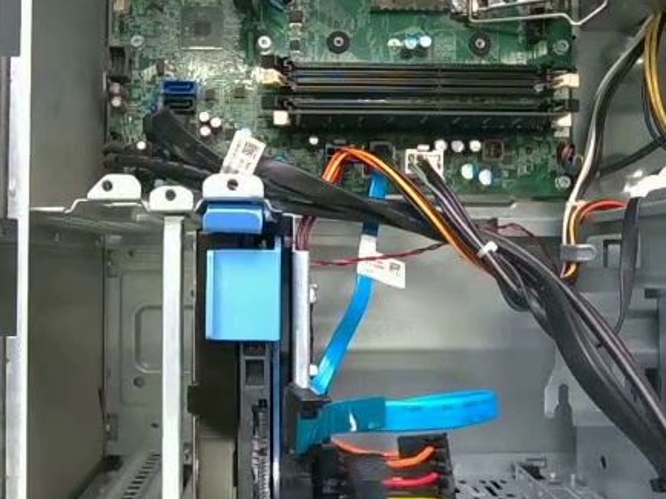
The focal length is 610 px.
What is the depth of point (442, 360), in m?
0.338
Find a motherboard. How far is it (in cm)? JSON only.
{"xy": [289, 6], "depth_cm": 32.3}
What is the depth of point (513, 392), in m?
0.337
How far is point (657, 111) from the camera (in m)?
0.295
